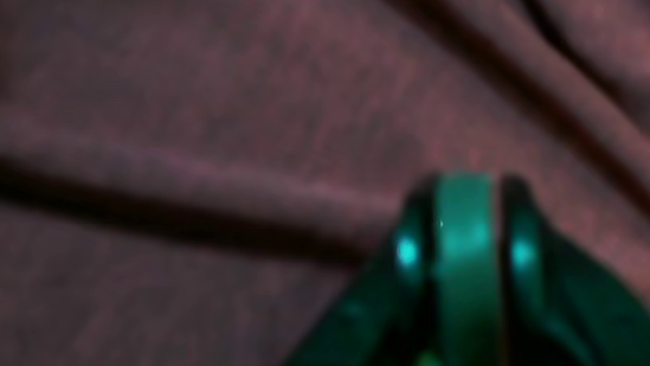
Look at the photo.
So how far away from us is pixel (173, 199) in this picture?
5.0 in
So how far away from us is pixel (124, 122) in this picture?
5.3 in
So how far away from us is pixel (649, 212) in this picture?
4.9 in
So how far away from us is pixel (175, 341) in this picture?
4.9 in
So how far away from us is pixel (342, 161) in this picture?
5.1 in
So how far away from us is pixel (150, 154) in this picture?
5.1 in
